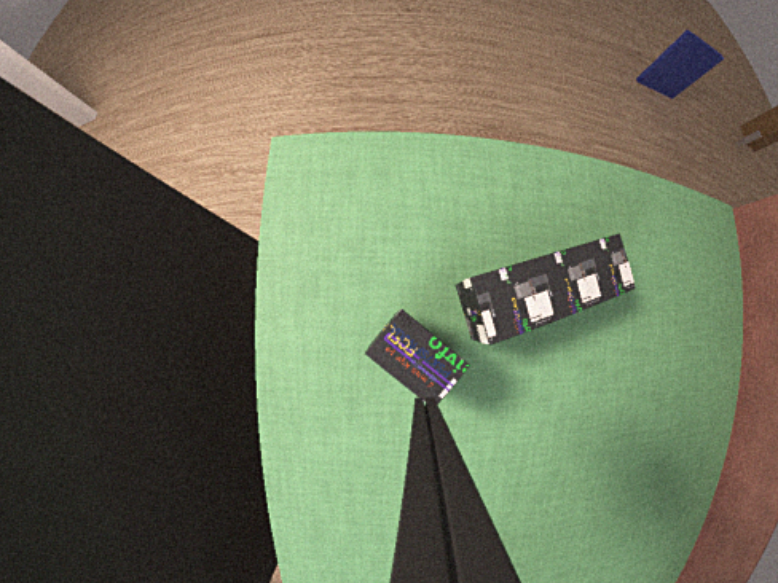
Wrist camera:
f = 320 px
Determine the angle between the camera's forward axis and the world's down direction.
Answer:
5 degrees
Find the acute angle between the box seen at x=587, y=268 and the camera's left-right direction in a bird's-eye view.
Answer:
17 degrees
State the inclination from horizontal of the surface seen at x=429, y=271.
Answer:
0 degrees
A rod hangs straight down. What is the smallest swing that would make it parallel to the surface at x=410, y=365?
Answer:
90 degrees
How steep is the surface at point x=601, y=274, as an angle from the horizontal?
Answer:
0 degrees
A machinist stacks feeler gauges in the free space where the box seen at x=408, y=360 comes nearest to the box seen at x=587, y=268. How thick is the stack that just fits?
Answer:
26 mm
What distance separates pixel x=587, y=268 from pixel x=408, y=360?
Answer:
178 mm
